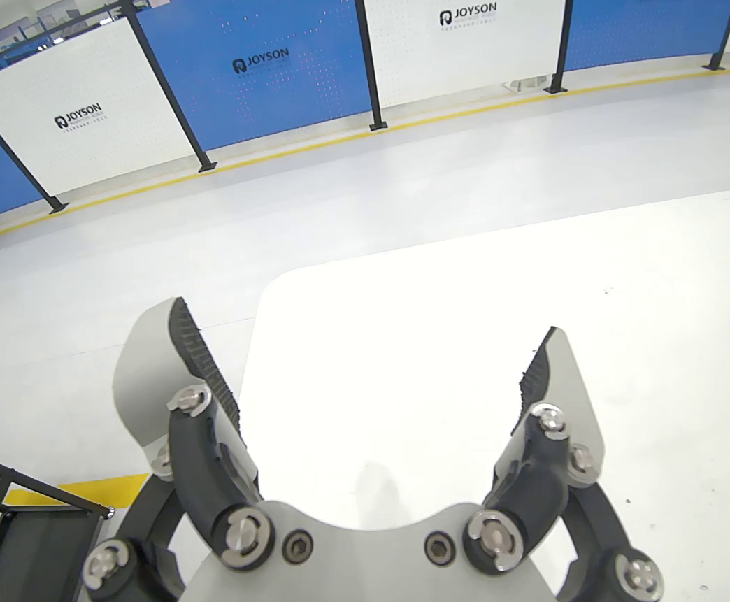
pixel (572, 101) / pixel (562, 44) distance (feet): 1.3
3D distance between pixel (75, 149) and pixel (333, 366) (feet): 10.8
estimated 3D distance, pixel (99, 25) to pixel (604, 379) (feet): 10.6
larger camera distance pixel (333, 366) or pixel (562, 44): pixel (562, 44)
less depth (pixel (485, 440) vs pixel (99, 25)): pixel (485, 440)
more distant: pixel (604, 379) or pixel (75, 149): pixel (75, 149)
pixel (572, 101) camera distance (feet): 8.2
